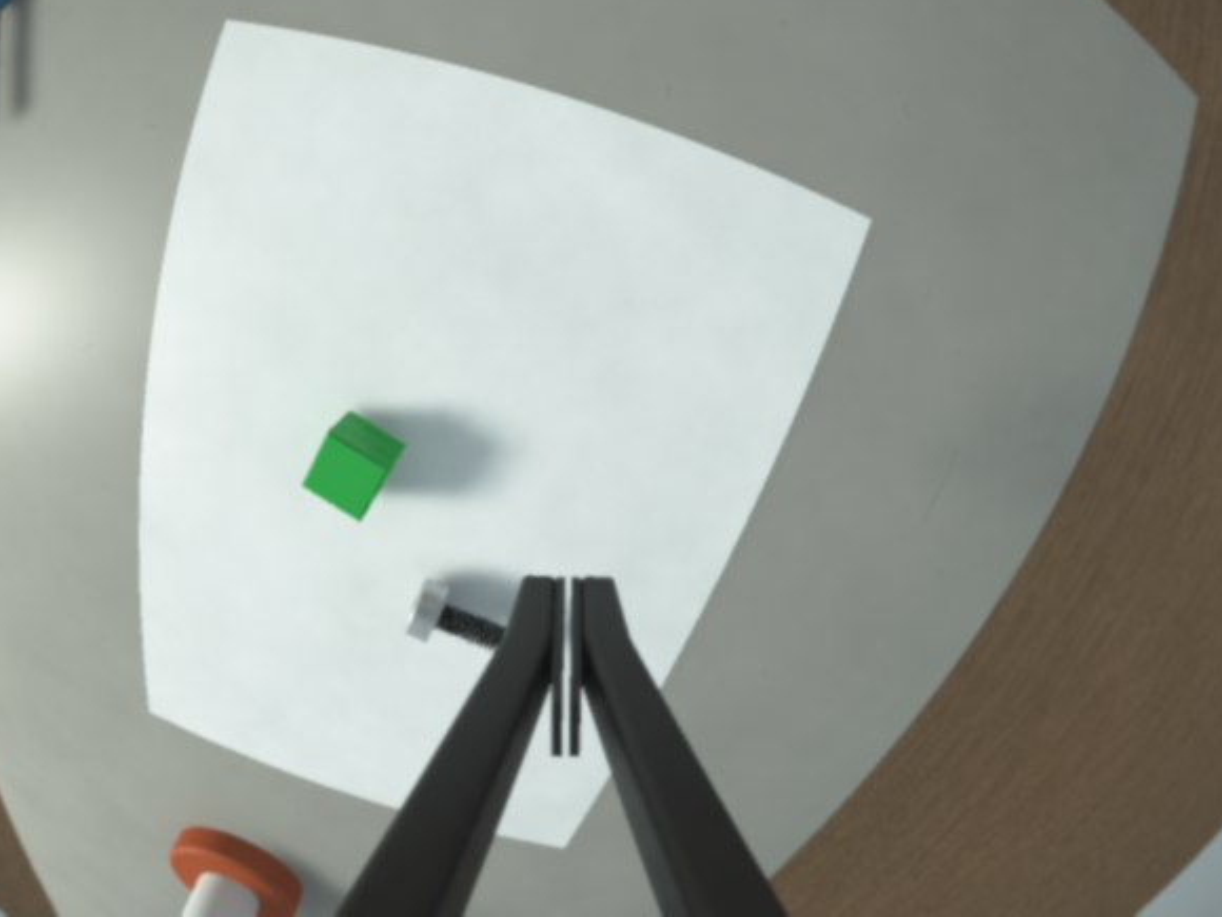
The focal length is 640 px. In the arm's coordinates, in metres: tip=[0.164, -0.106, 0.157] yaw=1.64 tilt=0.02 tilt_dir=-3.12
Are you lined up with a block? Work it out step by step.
Block: pixel (352, 464)
Going straight down, the gripper lands at: (569, 456)
Error right in the image ~ -0.067 m
Error up in the image ~ 0.005 m
Image right, in the arm's axes = (cos(yaw), sin(yaw)) = (cos(1.64), sin(1.64)) = (-0.069, 0.998)
Image up, in the arm's axes = (-sin(yaw), cos(yaw)) = (-0.998, -0.069)
Move = error right * image right + error up * image up = -0.067 * (-0.069, 0.998) + 0.005 * (-0.998, -0.069) = (0.000, -0.067) m
New position = tip + move = (0.164, -0.106) + (0.000, -0.067) = (0.164, -0.173) m
Distance to move = sqrt(0.000**2 + (-0.067)**2) = 0.067 m
Lined up (within 0.02 m)? 0.067 >= 0.02, so no
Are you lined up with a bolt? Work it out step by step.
Bolt: pixel (449, 620)
Going straight down, the gripper lands at: (569, 456)
Error right in the image ~ -0.042 m
Error up in the image ~ -0.058 m
Image right, in the arm's axes = (cos(yaw), sin(yaw)) = (cos(1.64), sin(1.64)) = (-0.069, 0.998)
Image up, in the arm's axes = (-sin(yaw), cos(yaw)) = (-0.998, -0.069)
Move = error right * image right + error up * image up = -0.042 * (-0.069, 0.998) + (-0.058) * (-0.998, -0.069) = (0.061, -0.038) m
New position = tip + move = (0.164, -0.106) + (0.061, -0.038) = (0.225, -0.144) m
Distance to move = sqrt(0.061**2 + (-0.038)**2) = 0.072 m
Lined up (within 0.02 m)? 0.072 >= 0.02, so no
